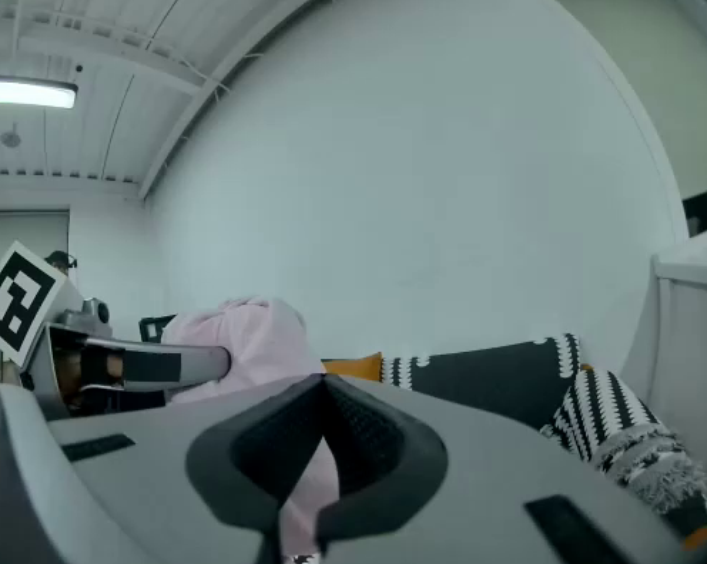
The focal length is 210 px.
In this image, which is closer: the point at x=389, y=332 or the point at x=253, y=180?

point at x=389, y=332

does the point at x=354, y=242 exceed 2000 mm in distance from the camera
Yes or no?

No

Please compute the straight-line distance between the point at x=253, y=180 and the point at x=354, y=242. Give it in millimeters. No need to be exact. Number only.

766

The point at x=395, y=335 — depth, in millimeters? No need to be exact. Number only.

840

